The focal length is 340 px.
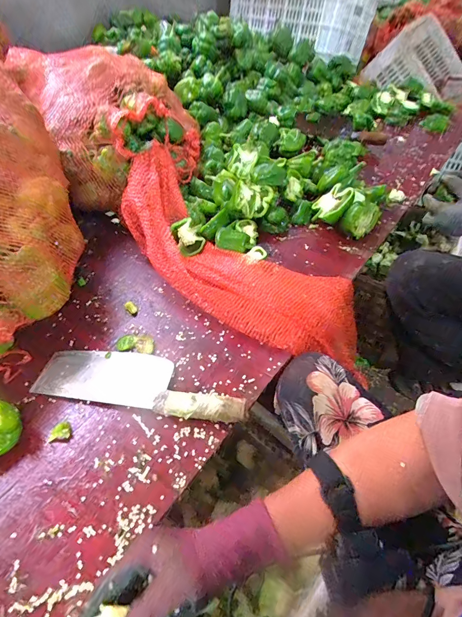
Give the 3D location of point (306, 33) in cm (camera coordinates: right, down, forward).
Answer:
(23.6, -85.3, 104.1)

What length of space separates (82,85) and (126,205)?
28.0cm

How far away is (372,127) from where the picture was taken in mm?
851

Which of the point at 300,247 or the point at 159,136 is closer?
the point at 300,247

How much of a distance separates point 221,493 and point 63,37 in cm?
138.1

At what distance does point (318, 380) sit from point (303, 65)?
1.049 metres

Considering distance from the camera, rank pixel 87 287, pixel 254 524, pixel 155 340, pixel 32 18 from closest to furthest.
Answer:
1. pixel 254 524
2. pixel 155 340
3. pixel 87 287
4. pixel 32 18

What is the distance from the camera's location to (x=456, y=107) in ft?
2.782

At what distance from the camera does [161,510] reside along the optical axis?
0.395 m

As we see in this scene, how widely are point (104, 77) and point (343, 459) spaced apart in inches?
32.91

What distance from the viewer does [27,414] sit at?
48.1cm

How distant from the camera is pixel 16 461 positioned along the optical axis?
0.439 m

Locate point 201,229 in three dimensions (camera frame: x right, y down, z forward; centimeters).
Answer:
(-5.9, -16.2, 68.6)

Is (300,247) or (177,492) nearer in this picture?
(177,492)

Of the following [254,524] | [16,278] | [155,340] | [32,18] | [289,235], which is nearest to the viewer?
[254,524]

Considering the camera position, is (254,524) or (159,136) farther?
(159,136)

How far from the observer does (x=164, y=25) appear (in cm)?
100.8

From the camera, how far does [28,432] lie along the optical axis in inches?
18.26

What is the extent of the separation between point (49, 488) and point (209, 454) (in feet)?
0.657

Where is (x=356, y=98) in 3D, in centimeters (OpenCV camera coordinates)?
(33.5, -56.0, 89.4)

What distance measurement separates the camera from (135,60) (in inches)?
32.06

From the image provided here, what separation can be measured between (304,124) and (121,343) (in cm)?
72.6

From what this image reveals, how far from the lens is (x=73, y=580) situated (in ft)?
1.160
